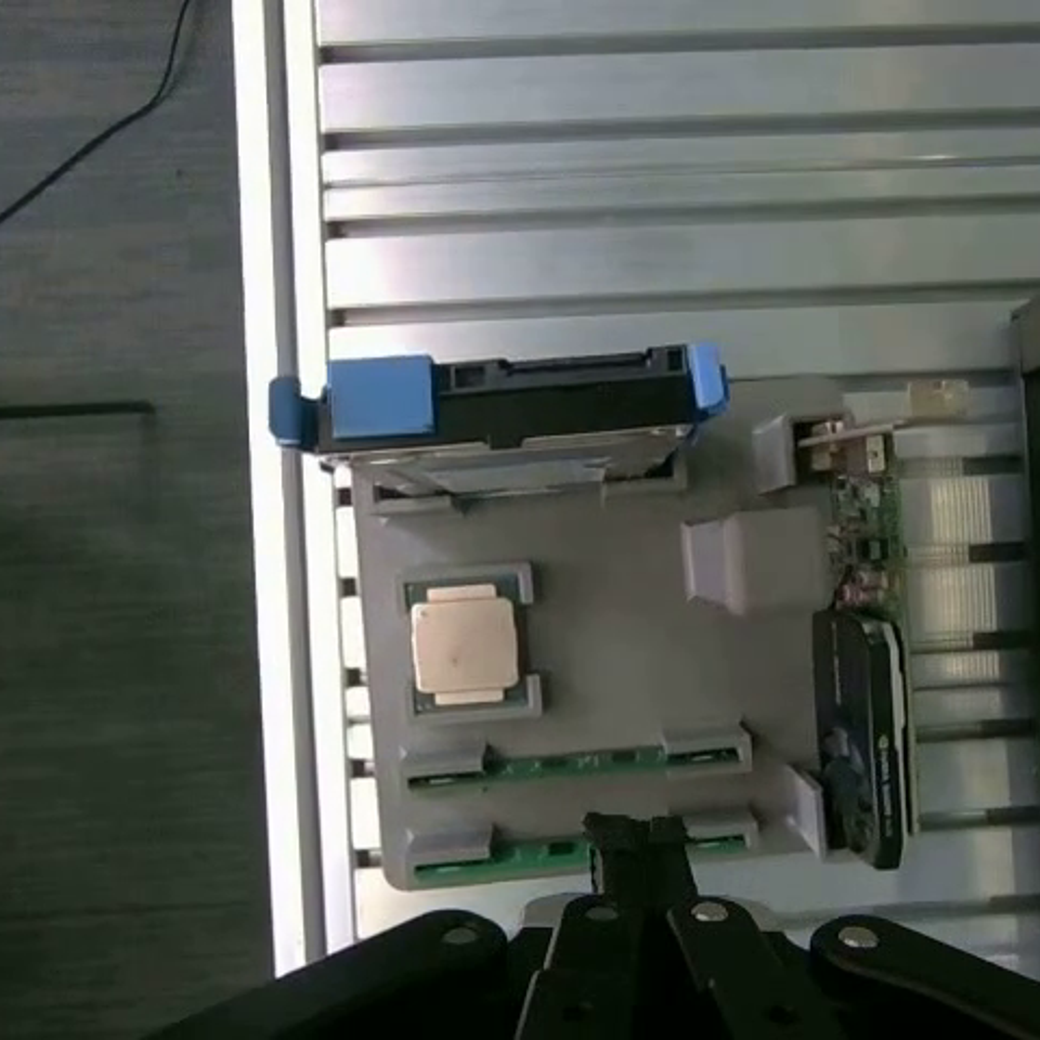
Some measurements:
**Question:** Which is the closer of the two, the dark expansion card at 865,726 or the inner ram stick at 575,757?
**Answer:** The dark expansion card.

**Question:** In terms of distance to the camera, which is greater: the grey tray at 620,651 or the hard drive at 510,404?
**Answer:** The grey tray is the more distant one.

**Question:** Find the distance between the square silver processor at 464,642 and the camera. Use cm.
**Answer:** Close to 35.6 cm.

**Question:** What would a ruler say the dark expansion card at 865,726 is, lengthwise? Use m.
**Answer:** Best guess, 0.092 m.

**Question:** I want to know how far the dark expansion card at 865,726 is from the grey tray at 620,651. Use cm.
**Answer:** Close to 11.0 cm.

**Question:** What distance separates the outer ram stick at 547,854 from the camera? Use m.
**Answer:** Looks like 0.354 m.

